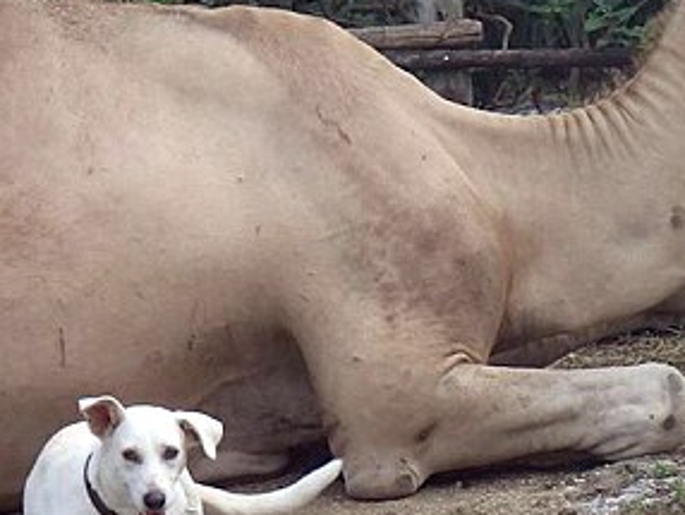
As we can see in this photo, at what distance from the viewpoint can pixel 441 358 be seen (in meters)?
6.51

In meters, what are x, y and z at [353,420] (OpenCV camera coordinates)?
(0.03, 0.41, 6.46)

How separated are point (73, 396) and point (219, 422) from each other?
46 centimetres

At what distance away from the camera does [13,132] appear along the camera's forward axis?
6.53 metres

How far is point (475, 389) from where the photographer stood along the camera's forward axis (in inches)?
255

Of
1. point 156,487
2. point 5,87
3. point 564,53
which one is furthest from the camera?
point 564,53

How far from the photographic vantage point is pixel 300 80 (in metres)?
6.74

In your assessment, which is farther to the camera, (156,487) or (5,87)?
(5,87)

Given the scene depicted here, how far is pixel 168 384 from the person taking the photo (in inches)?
258

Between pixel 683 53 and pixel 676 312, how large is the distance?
79 cm

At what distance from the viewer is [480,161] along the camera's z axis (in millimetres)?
6915

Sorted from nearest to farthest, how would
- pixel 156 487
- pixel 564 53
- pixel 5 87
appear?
1. pixel 156 487
2. pixel 5 87
3. pixel 564 53

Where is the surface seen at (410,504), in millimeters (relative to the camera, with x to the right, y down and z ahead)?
(171, 618, 6435)

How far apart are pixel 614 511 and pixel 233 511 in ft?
3.02

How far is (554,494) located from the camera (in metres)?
6.35

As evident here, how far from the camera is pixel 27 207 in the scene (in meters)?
6.44

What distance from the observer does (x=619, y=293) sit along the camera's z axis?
693 centimetres

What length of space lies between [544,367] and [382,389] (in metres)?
0.76

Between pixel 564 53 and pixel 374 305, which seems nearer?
pixel 374 305

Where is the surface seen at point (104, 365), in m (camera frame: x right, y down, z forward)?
(-0.60, 0.27, 6.46)

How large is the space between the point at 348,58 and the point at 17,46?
885mm

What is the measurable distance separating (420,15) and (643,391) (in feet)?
9.30

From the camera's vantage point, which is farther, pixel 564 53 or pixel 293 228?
pixel 564 53
